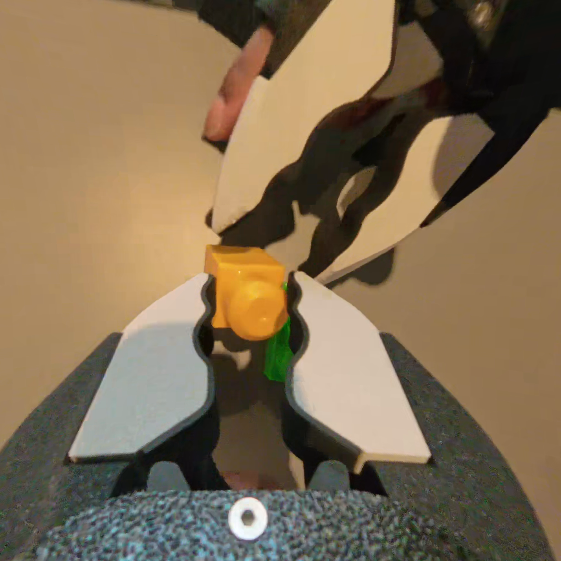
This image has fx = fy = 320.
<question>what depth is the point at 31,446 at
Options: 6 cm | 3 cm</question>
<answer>6 cm</answer>
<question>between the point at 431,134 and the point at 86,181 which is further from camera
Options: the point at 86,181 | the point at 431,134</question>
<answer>the point at 86,181</answer>
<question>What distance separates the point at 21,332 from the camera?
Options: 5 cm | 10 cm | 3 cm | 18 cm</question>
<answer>18 cm</answer>
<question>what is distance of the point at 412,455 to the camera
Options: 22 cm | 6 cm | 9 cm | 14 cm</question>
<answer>6 cm</answer>
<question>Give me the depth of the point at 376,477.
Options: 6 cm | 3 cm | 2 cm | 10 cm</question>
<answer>6 cm</answer>
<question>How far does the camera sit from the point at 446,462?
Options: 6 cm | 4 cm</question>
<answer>6 cm</answer>
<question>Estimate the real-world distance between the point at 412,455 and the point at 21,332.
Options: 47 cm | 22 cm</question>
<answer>22 cm</answer>
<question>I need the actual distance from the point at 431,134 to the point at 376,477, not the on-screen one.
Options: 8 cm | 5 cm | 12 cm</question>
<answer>12 cm</answer>
